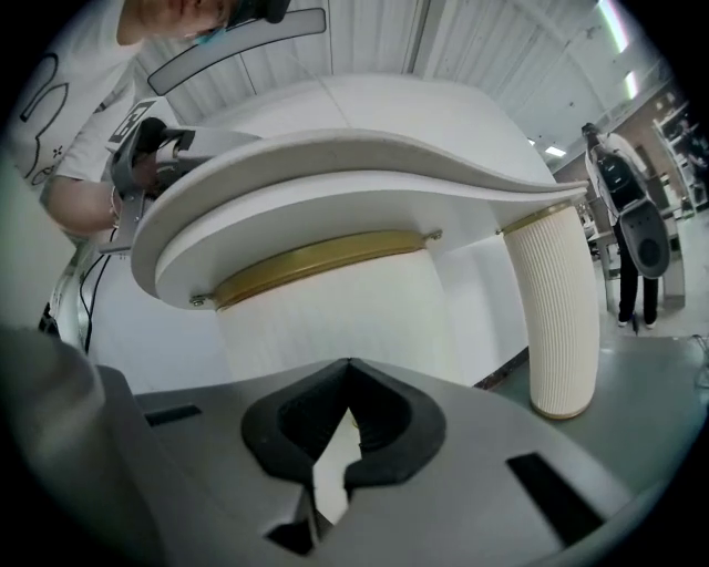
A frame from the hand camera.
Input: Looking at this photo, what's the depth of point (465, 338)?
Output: Depth: 63.9 cm.
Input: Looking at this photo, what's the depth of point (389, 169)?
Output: Its depth is about 9.4 cm.
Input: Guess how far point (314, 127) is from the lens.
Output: Its depth is about 83.0 cm.
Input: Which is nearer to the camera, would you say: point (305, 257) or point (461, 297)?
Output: Looks like point (305, 257).
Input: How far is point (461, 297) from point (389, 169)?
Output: Roughly 74.6 cm in a straight line.
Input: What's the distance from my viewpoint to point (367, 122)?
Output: Maybe 84.3 cm.
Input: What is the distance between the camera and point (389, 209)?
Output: Approximately 11.6 cm.
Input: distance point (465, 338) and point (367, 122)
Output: 135.0 cm
